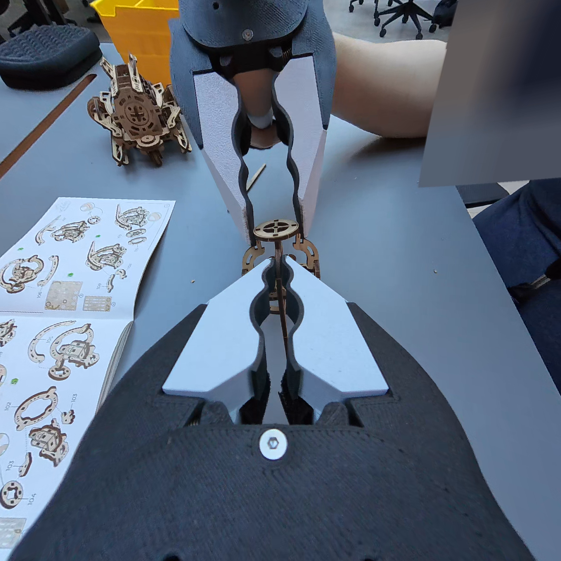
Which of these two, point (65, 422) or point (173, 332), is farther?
point (65, 422)

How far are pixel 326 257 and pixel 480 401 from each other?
0.171 m

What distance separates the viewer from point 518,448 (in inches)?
6.56

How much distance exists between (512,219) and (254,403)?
1.178ft

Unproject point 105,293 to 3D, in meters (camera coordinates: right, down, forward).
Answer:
(-0.157, 0.012, 0.211)

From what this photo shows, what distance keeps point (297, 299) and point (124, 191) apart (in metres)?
0.300

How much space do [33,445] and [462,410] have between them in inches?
12.09

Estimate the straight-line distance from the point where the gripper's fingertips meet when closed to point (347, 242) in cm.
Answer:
13.1

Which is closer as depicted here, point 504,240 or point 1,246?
point 1,246

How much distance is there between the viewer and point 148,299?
0.219m

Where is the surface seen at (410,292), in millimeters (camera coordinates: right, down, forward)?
(126, 11, 228)

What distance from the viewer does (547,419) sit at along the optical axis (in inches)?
6.92

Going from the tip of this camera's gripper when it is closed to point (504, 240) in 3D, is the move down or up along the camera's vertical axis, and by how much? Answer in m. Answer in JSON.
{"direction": "up", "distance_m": 0.033}

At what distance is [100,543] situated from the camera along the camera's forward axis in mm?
38

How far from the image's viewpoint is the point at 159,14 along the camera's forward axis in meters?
0.324

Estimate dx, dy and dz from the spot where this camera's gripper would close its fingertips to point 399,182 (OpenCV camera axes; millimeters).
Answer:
(155, -113, 154)

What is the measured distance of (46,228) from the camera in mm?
254

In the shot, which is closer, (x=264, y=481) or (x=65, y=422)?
(x=264, y=481)

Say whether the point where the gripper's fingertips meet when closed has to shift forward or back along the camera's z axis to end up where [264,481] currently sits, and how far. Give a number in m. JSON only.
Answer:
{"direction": "back", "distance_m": 0.108}

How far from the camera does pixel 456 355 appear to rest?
19.8 centimetres

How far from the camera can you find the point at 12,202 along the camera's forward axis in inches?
10.91

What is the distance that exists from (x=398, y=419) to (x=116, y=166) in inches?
15.77

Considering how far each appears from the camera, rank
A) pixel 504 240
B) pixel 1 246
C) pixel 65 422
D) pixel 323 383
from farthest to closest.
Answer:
pixel 504 240 → pixel 1 246 → pixel 65 422 → pixel 323 383

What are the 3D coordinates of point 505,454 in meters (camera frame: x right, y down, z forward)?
(0.158, 0.122, 0.165)

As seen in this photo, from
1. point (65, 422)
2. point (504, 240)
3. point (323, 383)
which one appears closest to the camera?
point (323, 383)

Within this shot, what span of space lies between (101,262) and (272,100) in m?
0.208

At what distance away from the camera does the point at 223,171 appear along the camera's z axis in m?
0.143
